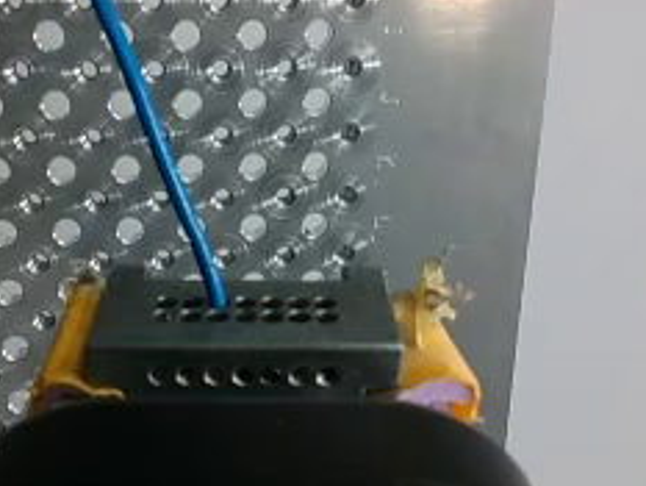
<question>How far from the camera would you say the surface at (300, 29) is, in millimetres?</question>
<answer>282 mm.</answer>
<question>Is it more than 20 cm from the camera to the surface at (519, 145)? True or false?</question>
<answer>True.</answer>
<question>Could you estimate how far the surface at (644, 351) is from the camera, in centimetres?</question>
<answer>37.5 cm.</answer>
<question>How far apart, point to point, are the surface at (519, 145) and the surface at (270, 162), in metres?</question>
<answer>0.090 m.</answer>
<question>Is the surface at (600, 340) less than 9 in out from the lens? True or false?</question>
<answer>False.</answer>
